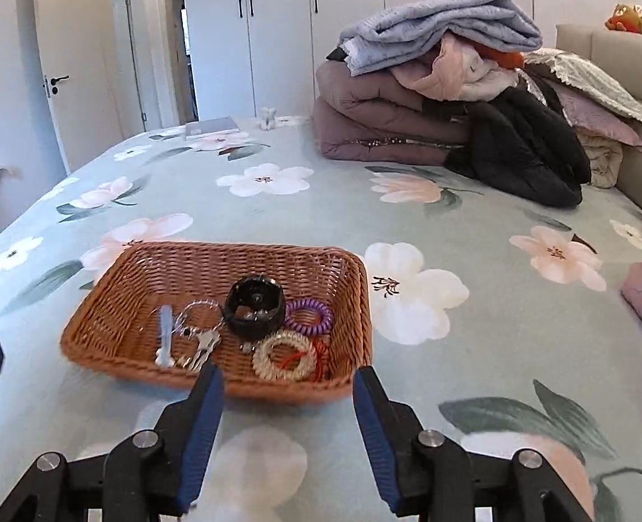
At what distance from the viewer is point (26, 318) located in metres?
0.340

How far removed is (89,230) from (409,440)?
25.48 inches

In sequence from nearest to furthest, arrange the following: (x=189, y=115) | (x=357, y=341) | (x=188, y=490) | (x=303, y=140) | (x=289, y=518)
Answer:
(x=188, y=490), (x=289, y=518), (x=357, y=341), (x=303, y=140), (x=189, y=115)

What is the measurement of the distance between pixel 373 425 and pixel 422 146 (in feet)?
2.568

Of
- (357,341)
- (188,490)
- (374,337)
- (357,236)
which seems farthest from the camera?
(357,236)

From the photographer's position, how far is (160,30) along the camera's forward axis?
2.675 m

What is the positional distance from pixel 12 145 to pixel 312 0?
1875 mm

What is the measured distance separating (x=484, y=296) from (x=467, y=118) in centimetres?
49.0

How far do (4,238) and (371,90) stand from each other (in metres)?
0.894

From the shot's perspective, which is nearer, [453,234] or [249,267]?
[249,267]

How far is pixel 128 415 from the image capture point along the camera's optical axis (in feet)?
0.823

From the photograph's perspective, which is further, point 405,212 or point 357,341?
point 405,212

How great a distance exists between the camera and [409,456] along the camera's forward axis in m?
0.073

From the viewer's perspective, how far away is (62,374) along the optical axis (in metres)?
0.277

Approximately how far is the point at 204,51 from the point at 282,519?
201.4cm

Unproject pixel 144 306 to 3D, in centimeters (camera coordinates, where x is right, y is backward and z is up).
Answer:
(-20.1, -35.5, -5.0)

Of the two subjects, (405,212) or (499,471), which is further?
(405,212)

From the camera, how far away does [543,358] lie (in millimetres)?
312

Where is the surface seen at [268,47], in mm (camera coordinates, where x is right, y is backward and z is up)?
(-260, -1608, 1176)

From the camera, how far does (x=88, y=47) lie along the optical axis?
1.754 m

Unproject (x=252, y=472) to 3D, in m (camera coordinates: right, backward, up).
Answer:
(-0.050, -0.222, -0.160)

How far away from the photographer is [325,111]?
805 mm

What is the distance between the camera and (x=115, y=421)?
244 millimetres
